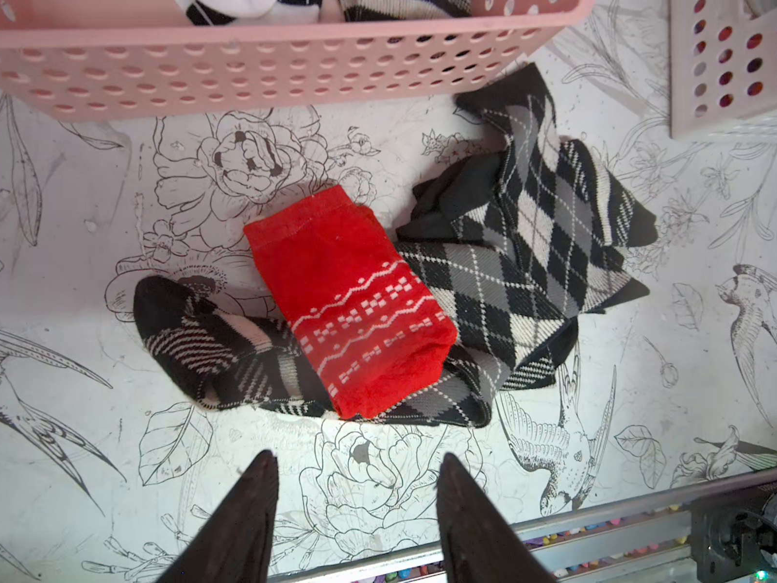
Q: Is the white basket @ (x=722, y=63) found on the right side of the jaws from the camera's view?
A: yes
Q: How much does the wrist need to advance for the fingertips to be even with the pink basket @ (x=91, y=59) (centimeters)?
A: The pink basket @ (x=91, y=59) is 8.7 cm ahead.
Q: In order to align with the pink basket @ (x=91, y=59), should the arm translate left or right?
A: Left, no doubt.
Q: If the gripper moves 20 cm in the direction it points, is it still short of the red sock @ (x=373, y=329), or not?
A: no
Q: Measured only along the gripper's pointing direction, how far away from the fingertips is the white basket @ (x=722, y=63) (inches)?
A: Still 8.6 in.
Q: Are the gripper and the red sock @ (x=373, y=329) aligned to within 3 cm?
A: yes
